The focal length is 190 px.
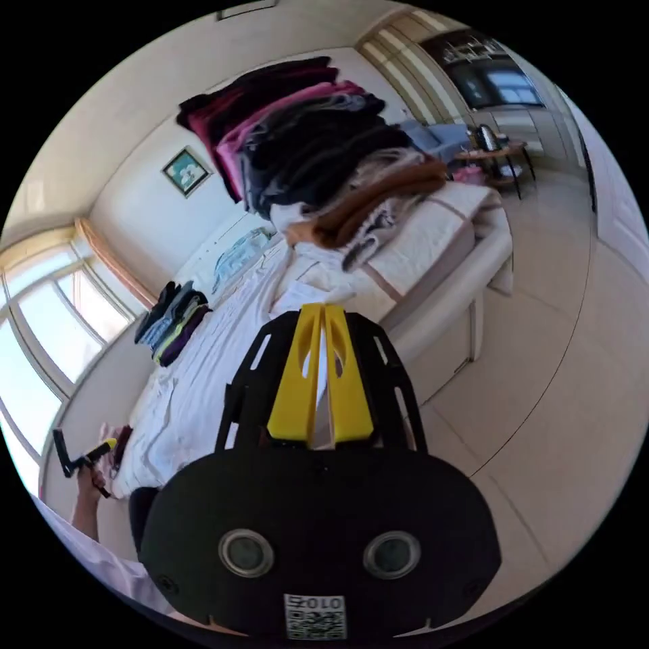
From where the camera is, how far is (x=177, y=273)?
1.747 metres

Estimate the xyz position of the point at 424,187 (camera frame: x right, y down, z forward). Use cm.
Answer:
(15.5, -22.2, 21.8)

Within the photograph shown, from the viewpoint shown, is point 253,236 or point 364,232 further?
point 253,236

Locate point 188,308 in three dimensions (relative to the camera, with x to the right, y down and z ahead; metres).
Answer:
(-0.642, -0.110, 0.763)

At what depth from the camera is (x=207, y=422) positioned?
0.840ft

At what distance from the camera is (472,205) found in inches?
7.86

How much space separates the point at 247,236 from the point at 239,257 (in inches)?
11.89

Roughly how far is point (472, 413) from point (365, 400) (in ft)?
2.127

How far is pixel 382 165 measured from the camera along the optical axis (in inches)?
8.12

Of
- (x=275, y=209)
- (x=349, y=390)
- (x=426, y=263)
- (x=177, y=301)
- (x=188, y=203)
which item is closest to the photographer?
(x=349, y=390)

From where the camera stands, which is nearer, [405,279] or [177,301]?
[405,279]

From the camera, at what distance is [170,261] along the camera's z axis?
166.3cm

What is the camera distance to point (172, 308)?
0.671m

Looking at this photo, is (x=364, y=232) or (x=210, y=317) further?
(x=210, y=317)

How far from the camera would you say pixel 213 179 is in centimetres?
139.0

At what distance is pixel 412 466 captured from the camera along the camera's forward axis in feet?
0.146

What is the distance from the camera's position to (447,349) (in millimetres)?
438

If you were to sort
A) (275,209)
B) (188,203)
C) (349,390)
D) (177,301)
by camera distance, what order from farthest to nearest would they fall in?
1. (188,203)
2. (177,301)
3. (275,209)
4. (349,390)

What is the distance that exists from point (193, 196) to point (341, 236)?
88.88 inches

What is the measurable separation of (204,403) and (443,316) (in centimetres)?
40.4

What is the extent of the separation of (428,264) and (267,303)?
10.76 inches

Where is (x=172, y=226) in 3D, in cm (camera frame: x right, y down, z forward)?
(-165.8, -114.6, 148.6)

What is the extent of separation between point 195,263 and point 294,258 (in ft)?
6.332
